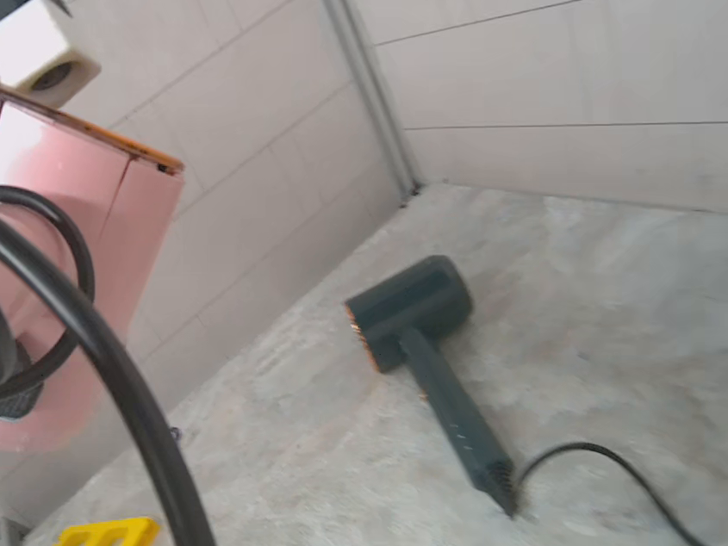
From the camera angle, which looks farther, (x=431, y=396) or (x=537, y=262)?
(x=537, y=262)

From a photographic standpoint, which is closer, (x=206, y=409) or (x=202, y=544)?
(x=202, y=544)

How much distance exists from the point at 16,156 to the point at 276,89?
0.66 m

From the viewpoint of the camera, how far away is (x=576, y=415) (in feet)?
1.57

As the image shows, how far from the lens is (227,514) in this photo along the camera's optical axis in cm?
54.0

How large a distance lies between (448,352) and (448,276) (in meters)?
0.07

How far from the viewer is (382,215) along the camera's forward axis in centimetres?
94.6

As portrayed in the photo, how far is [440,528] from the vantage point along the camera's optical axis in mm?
448

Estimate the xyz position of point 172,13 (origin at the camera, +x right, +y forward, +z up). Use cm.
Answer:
(-24.2, 70.2, 30.0)

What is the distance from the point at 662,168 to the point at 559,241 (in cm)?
11.5

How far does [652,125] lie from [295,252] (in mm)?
464

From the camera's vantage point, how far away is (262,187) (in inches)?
32.18

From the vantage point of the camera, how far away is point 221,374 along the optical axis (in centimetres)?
73.1

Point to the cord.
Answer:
(152,447)

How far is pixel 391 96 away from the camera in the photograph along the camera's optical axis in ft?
2.89

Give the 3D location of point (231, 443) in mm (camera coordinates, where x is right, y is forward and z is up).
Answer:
(-150, 621, -178)

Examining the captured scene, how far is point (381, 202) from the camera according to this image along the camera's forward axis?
938 millimetres

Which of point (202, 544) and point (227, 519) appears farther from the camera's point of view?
point (227, 519)
